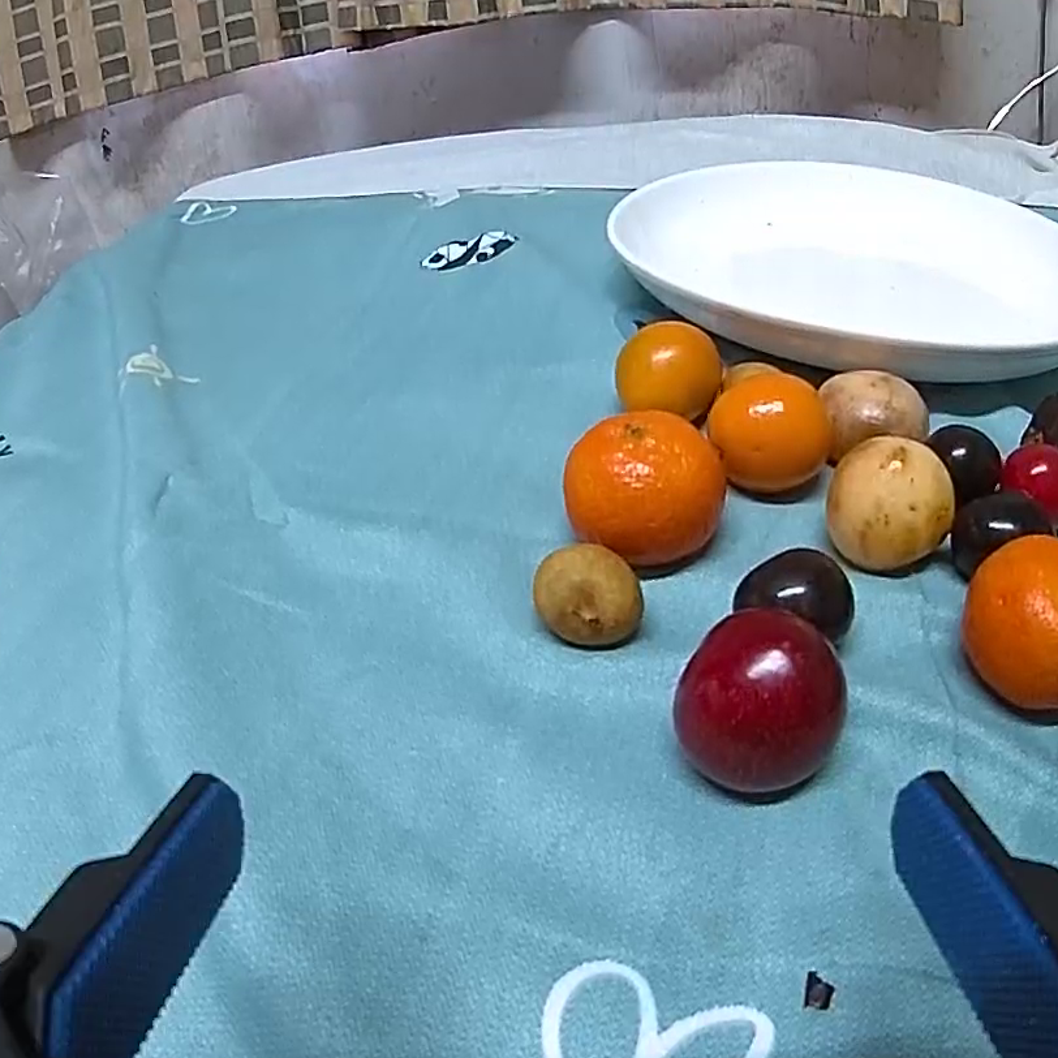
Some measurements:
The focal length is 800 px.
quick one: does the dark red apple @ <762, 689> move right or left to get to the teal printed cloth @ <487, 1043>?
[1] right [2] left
[2]
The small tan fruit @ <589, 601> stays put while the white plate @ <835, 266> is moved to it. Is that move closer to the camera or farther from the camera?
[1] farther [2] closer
[2]
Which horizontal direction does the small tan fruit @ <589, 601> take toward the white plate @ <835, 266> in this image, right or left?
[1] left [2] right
[2]
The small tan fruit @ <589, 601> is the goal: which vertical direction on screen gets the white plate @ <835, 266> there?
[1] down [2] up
[1]
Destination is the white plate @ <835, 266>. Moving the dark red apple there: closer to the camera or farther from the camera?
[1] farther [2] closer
[1]
